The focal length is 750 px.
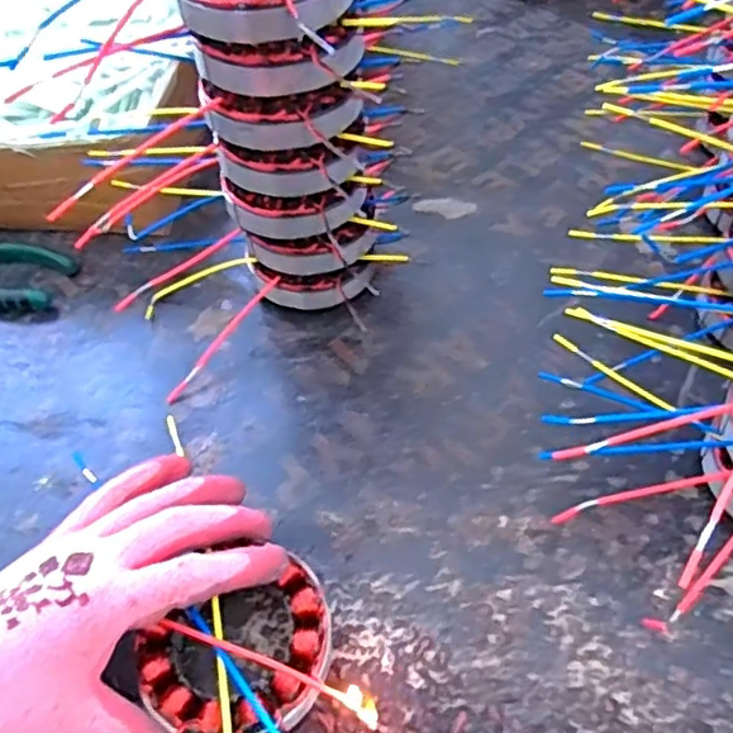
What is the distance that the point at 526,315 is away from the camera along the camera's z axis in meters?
0.486

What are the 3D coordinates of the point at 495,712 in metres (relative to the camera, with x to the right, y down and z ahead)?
(0.059, 0.155, 0.355)

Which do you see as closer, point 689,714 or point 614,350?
point 689,714

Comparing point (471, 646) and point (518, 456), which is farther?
point (518, 456)

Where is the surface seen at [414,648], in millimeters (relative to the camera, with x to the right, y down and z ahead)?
(23, 134, 374)

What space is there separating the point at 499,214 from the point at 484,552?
259mm

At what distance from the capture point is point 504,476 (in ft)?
1.388

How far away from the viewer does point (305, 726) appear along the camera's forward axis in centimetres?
35.9

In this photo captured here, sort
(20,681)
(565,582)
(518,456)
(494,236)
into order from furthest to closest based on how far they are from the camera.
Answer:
(494,236) → (518,456) → (565,582) → (20,681)

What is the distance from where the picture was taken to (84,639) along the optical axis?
1.037ft

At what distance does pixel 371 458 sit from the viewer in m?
0.435

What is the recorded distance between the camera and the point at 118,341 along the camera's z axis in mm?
493

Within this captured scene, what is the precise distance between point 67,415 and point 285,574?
0.182 metres

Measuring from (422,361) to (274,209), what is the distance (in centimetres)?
13.1

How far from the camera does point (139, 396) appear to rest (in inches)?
18.50

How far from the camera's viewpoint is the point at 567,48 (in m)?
0.672

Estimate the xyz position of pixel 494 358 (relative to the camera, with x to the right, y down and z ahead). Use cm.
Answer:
(8.0, -0.6, 47.0)

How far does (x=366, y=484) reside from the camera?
0.427 m

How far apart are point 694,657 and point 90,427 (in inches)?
13.62

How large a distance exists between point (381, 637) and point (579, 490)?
131 mm

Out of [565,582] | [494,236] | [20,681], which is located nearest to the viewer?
[20,681]

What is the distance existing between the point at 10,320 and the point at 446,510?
1.032 ft

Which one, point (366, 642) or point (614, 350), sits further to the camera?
point (614, 350)
